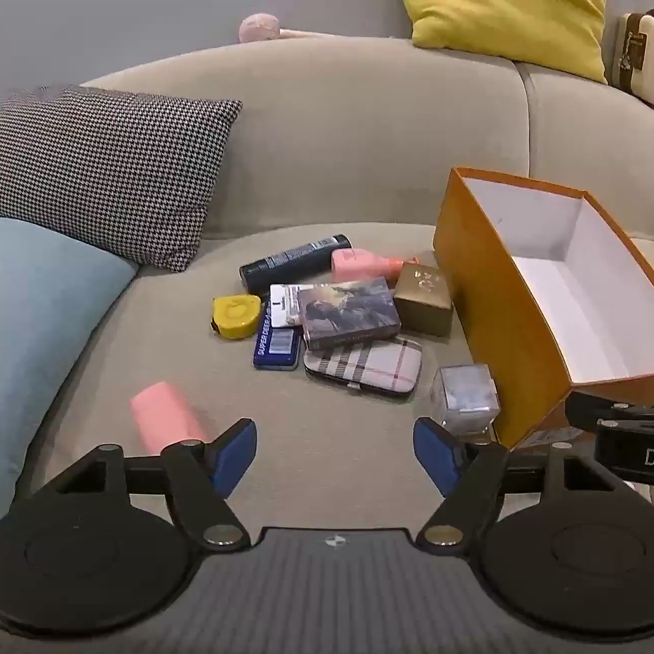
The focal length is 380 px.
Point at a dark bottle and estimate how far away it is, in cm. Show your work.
Position in the image: (309, 259)
Opposite edges: (243, 283), (350, 245)
Apparent span = √((350 - 243)² + (283 - 245)²) = 114 px
Real span ≈ 13.0 cm
Depth = focal length · real span / apparent span = 380 · 13.0 / 114 = 43.3 cm
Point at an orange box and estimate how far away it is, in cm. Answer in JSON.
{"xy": [560, 305], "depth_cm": 39.1}
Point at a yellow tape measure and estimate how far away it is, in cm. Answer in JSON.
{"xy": [236, 314], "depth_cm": 36.7}
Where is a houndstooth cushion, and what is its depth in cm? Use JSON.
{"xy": [119, 171], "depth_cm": 38.3}
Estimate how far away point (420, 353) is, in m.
0.335
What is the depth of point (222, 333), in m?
0.363
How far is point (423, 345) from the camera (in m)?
0.357
